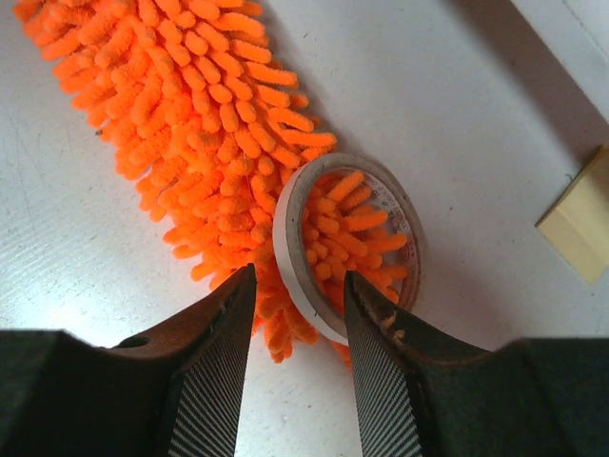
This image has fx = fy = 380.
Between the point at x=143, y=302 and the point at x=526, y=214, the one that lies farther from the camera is the point at x=526, y=214.
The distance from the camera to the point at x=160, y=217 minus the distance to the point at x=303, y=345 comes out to -2.6 cm.
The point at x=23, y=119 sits 18.6 cm from the camera.
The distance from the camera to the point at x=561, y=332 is 22.5 cm.
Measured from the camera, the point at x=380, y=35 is 21.9 cm away.
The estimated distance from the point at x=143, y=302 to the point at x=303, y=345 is 8.5 cm.
